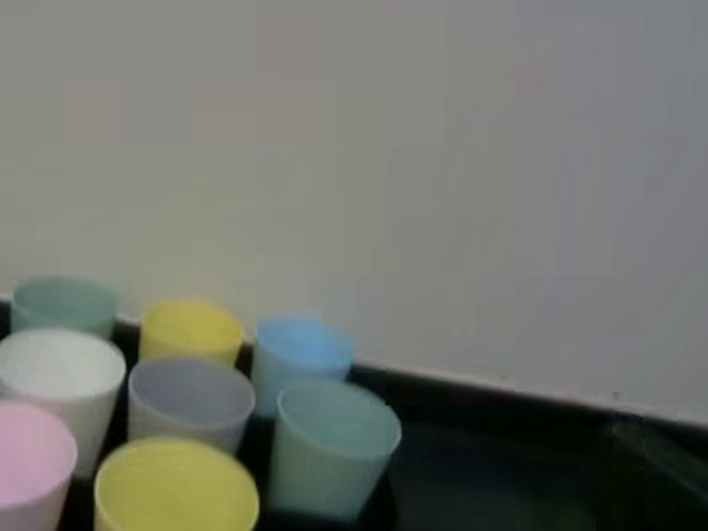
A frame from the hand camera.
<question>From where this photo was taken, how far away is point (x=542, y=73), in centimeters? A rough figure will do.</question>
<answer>51 centimeters</answer>
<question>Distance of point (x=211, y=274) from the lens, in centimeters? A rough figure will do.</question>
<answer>50 centimeters</answer>
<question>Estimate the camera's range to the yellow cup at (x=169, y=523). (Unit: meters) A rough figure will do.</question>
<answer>0.32 meters</answer>
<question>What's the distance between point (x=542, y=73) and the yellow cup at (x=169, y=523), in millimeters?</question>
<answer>404 millimeters</answer>
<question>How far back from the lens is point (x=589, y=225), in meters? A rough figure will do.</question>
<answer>0.57 meters</answer>
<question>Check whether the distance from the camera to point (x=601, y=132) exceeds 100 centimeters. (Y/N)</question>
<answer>N</answer>
